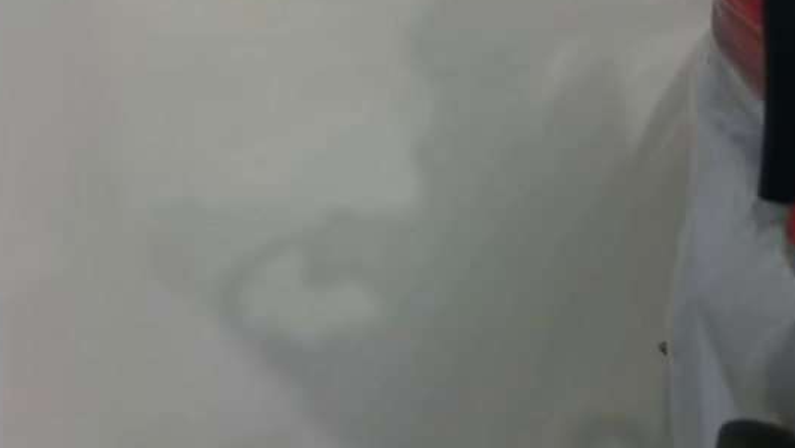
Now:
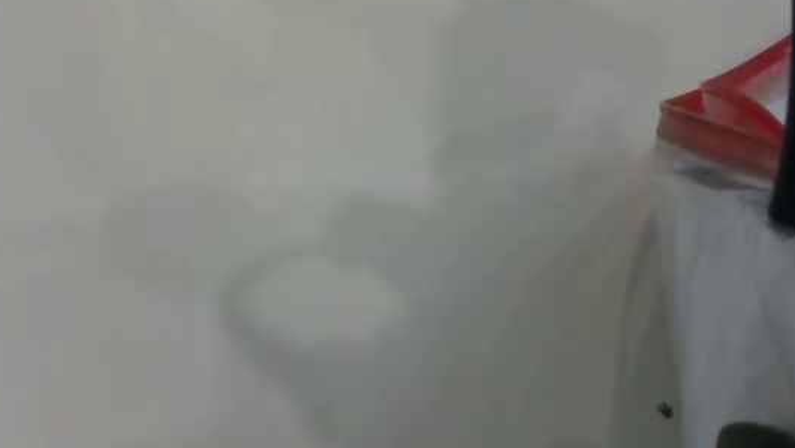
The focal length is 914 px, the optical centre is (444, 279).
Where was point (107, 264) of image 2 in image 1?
[84, 256]
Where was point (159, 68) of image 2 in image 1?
[120, 55]
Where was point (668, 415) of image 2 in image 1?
[666, 353]
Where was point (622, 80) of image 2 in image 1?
[592, 19]
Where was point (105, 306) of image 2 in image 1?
[86, 297]
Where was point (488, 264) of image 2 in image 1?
[469, 219]
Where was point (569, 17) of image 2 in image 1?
out of view
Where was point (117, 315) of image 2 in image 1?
[98, 305]
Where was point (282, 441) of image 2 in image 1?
[273, 415]
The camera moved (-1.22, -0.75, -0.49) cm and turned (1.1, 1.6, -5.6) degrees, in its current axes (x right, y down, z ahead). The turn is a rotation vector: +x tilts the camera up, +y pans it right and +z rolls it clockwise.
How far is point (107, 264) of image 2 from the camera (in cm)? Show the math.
Match in image 1: (84, 256)
Lens distortion: small
Corrected for the turn = (84, 256) rotated by (-1.1, -1.6, 5.6) degrees = (58, 237)
Shift in x = 58 - 107 = -49 px
Pixels from centre = 58 - 444 = -386 px
Depth = (focal length * move right - pixels from centre * move ahead) / shift = (914 * (-1.22) - (-386) * (-0.49)) / (-49) = (-1115.08 - 189.14) / (-49) = -1304.22 / (-49) = 26.6 cm
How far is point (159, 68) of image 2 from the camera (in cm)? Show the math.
Match in image 1: (120, 55)
Lens distortion: small
Corrected for the turn = (120, 55) rotated by (-1.1, -1.6, 5.6) degrees = (115, 39)
Shift in x = 115 - 159 = -44 px
Pixels from centre = 115 - 444 = -329 px
Depth = (focal length * move right - pixels from centre * move ahead) / shift = (914 * (-1.22) - (-329) * (-0.49)) / (-44) = (-1115.08 - 161.21) / (-44) = -1276.29 / (-44) = 29.0 cm
